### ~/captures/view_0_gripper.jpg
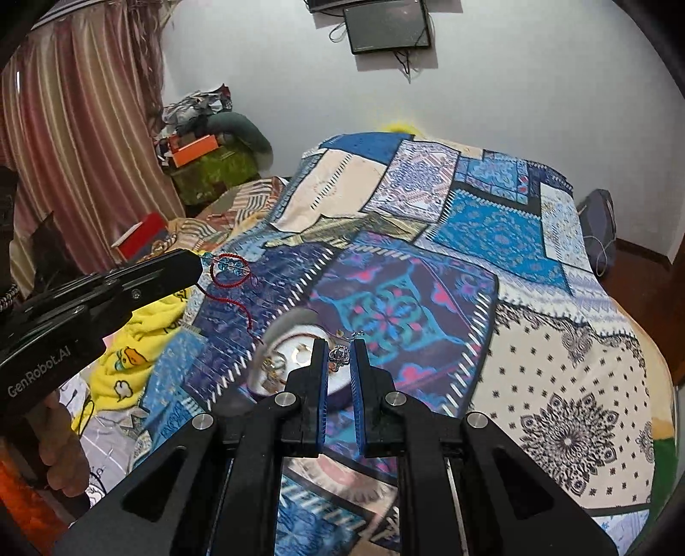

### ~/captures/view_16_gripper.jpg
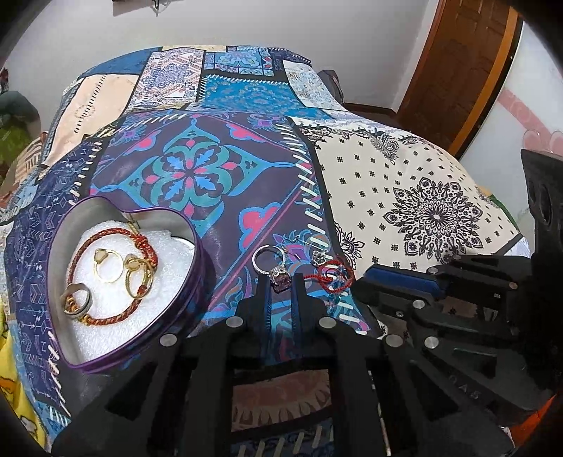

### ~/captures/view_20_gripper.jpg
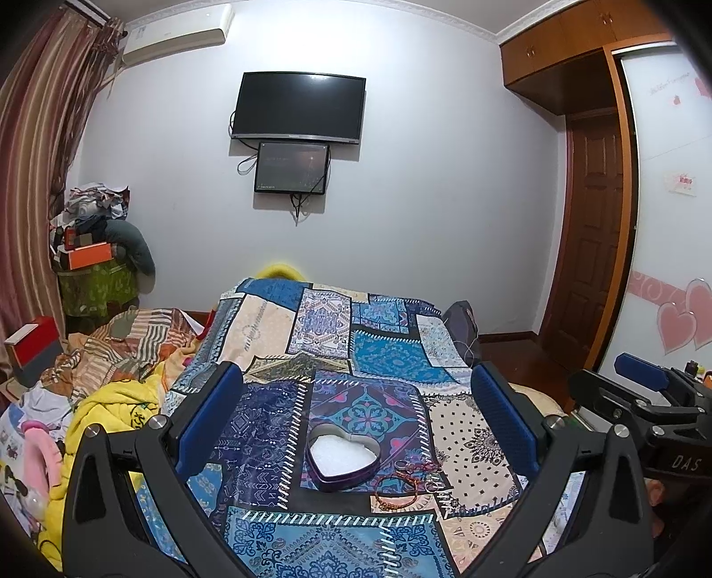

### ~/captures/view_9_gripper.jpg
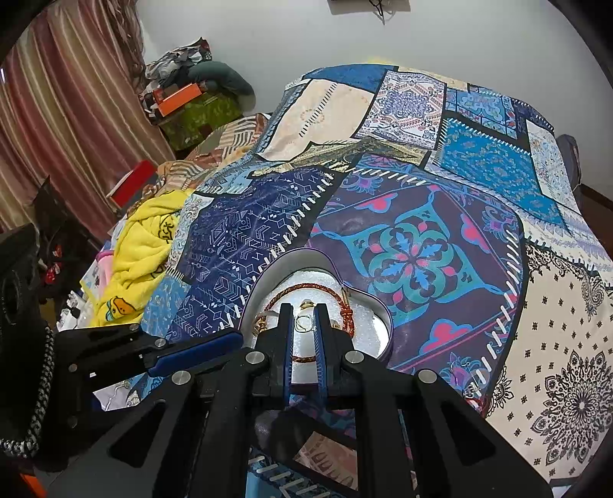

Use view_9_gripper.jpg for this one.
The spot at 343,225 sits 8.1 inches from the camera.
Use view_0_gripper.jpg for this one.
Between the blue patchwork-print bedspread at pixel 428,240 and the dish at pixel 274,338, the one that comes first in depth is the dish.
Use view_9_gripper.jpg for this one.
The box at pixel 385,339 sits 5.0 inches from the camera.
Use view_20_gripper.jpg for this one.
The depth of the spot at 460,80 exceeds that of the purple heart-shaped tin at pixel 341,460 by 43.1 inches.
